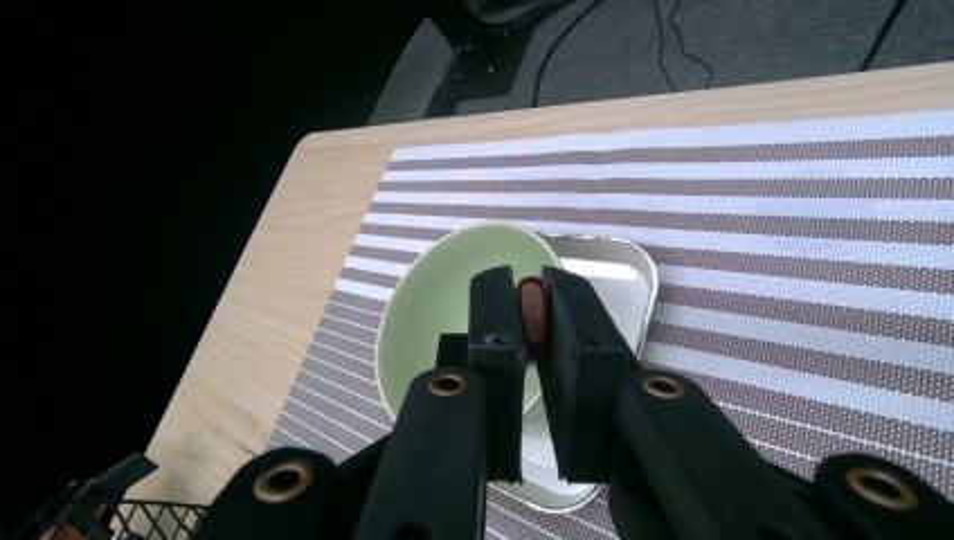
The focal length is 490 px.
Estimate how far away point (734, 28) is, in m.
1.153
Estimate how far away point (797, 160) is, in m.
0.261
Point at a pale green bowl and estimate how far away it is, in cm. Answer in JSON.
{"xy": [426, 311], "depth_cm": 30.2}
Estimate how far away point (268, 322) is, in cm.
48.8
